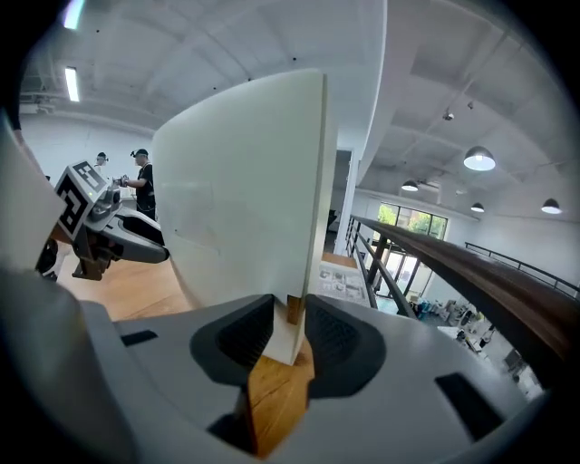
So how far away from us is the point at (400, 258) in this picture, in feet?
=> About 15.4 feet from the camera.
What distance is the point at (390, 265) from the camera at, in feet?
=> Roughly 16.0 feet from the viewpoint.
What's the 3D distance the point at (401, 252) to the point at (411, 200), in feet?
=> Around 7.1 feet, point to point.
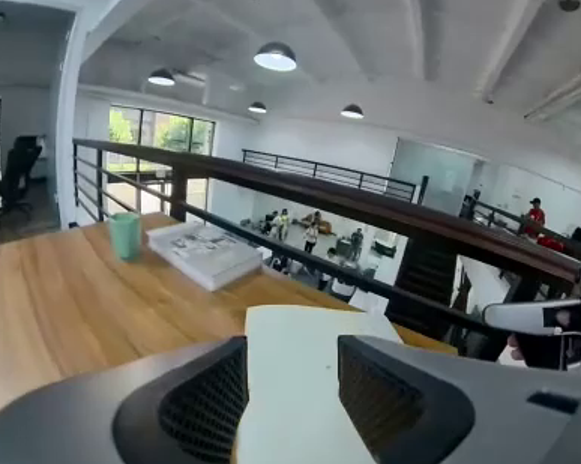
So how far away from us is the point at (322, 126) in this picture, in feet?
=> About 19.6 feet from the camera.
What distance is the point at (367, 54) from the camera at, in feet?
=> Roughly 12.5 feet from the viewpoint.
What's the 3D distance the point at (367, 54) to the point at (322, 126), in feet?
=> Around 7.8 feet, point to point.
